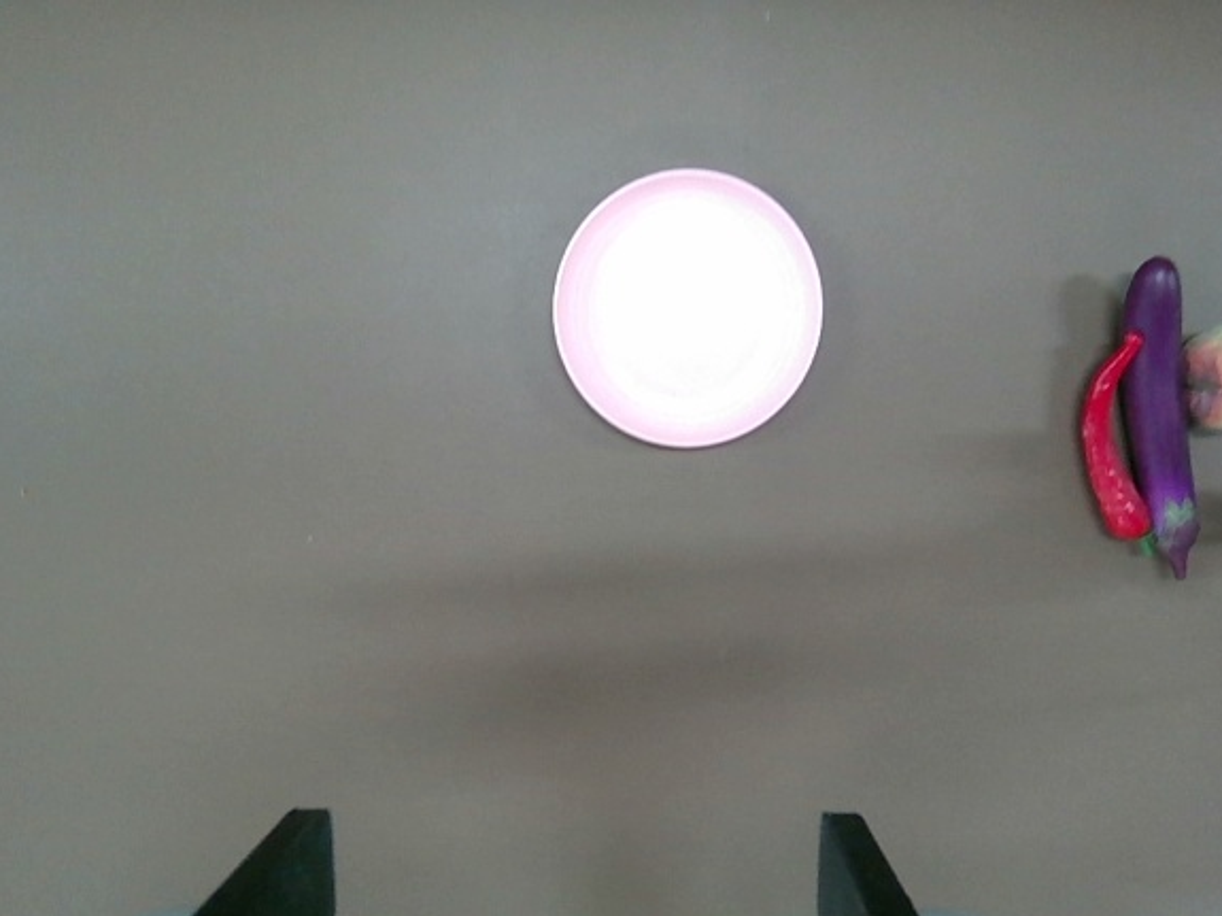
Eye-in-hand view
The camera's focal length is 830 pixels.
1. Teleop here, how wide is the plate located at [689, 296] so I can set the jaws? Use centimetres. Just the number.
19.9
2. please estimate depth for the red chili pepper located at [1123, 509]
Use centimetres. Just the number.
63.6
